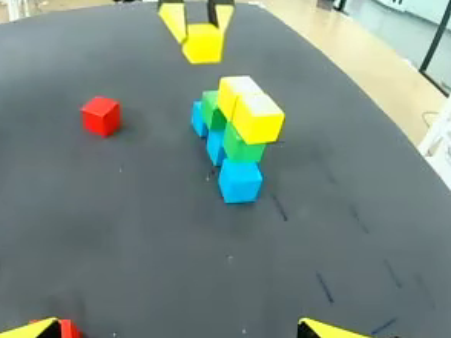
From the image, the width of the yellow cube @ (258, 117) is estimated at 4.5cm.
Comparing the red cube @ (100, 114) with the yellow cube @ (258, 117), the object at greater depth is the red cube.
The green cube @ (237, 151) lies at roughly 28.1cm from the camera.
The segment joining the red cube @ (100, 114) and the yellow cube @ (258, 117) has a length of 16.9cm.
